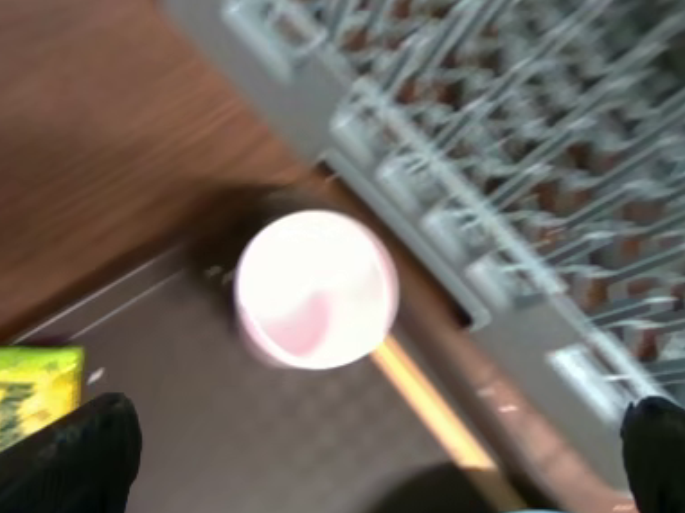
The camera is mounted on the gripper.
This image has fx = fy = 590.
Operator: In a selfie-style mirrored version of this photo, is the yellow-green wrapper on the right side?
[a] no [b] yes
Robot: [b]
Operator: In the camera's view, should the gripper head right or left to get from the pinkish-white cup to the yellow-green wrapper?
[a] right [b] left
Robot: [b]
